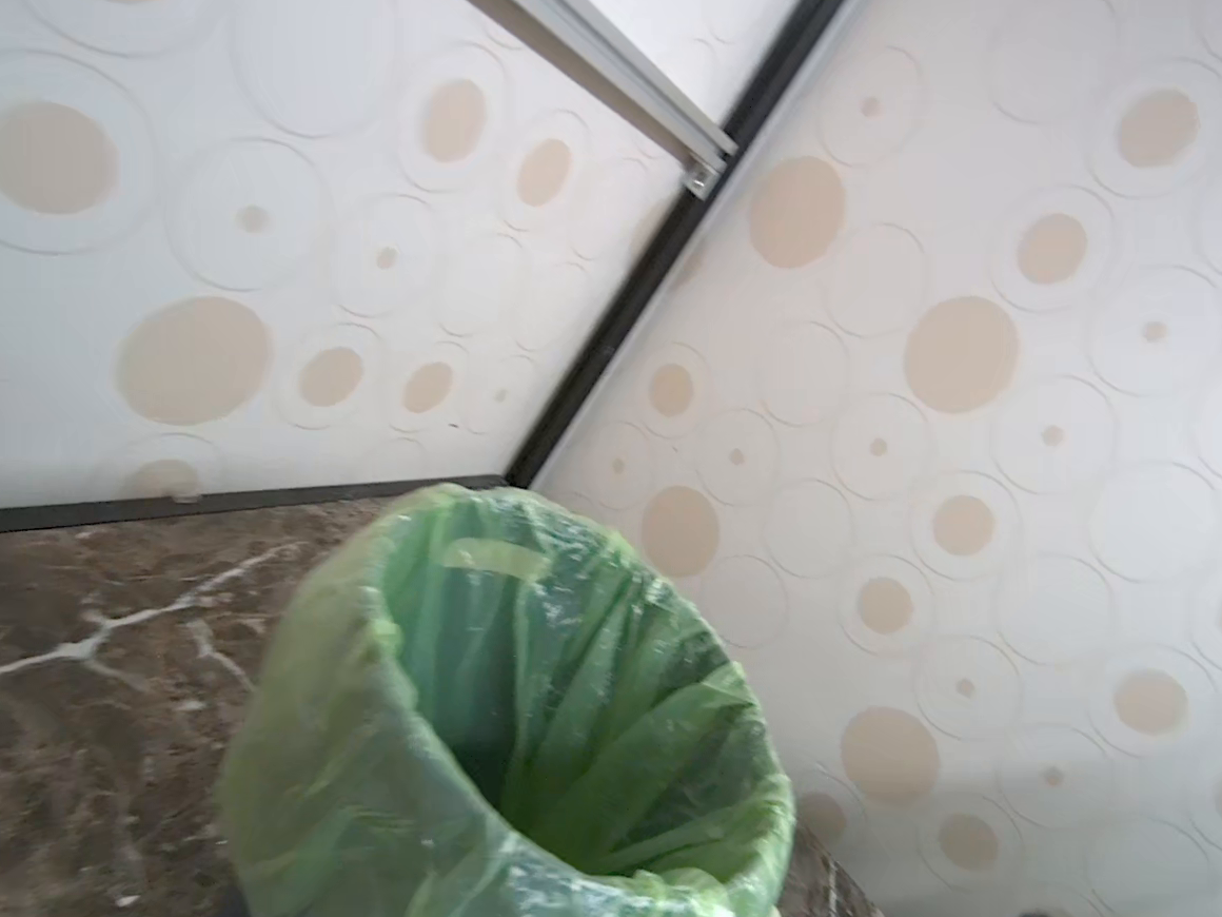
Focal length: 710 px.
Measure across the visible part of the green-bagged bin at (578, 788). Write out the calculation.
True span ≈ 20.1 cm
Edges: (227, 833), (791, 833)
Apparent span = 791 − 227 = 564 px
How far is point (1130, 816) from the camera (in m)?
0.679
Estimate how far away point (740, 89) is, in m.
0.734
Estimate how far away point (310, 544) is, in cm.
59.9
